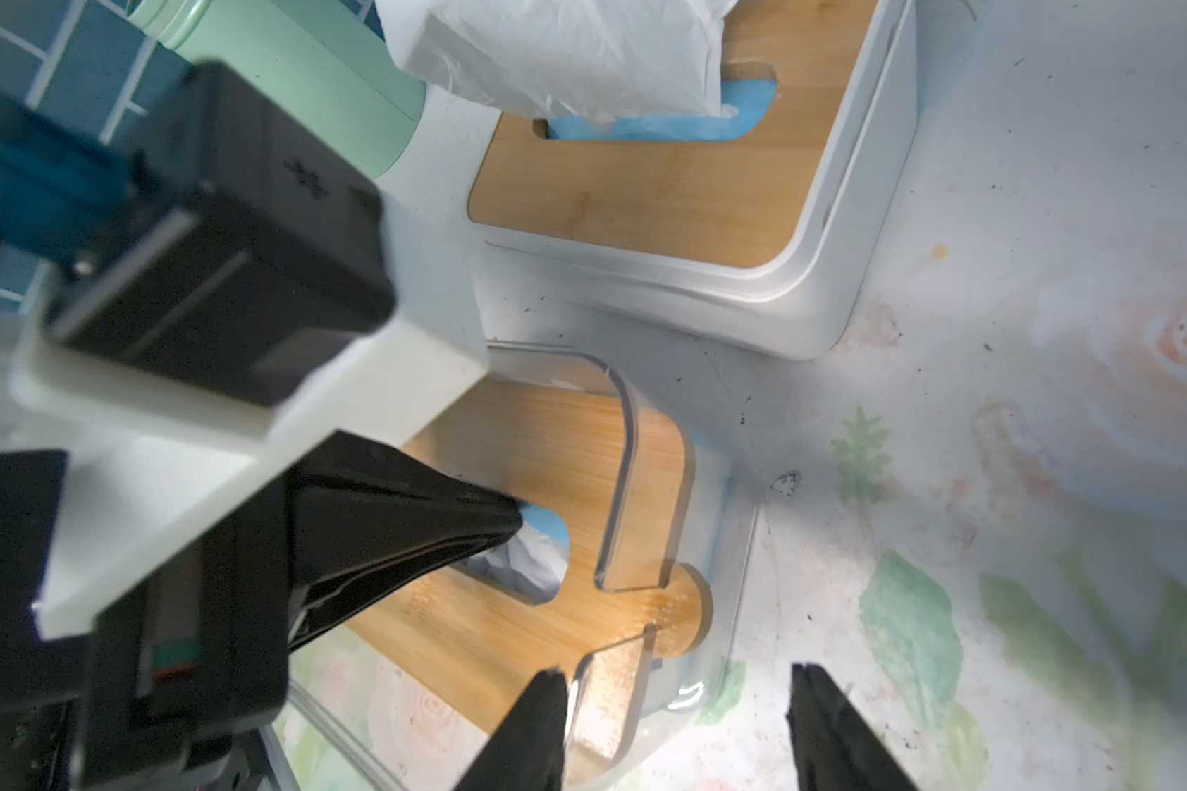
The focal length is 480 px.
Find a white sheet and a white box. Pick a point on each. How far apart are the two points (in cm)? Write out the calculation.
White sheet: at (568, 42), depth ~ 15.7 cm
White box: at (825, 284), depth ~ 16.8 cm
Difference in the image plane ~ 11.4 cm
Depth difference = 16.8 - 15.7 = 1.1 cm
Distance = sqrt(difference in the image plane**2 + depth difference**2) = sqrt(11.4**2 + 1.1**2) = 11.5 cm
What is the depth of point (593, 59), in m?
0.161
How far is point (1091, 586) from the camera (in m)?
0.150
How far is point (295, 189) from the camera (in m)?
0.065
